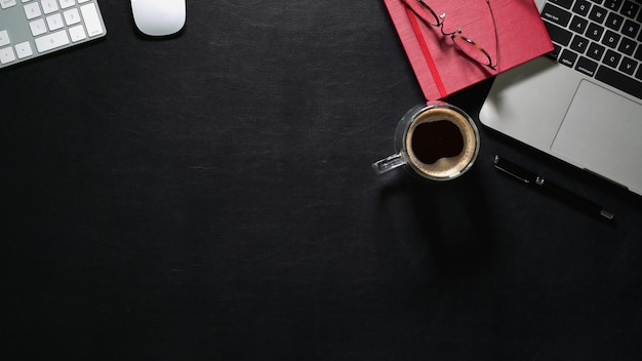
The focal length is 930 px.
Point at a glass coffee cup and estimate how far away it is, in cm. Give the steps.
Pixel: (434, 143)
Endpoints: (372, 164), (477, 130)
Size in pixels = √((477 - 372)² + (164 - 130)²) = 110 px
Physical size ≈ 11.0 cm
Depth = focal length · physical size / size in pixels = 930 · 11.0 / 110 = 93.0 cm
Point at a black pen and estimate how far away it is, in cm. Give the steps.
Pixel: (549, 187)
Endpoints: (494, 160), (613, 216)
Size in pixels = √((613 - 494)² + (216 - 160)²) = 132 px
Physical size ≈ 13.6 cm
Depth = focal length · physical size / size in pixels = 930 · 13.6 / 132 = 95.8 cm
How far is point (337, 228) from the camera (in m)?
0.964
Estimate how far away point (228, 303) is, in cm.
96.3
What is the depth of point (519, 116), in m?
0.947
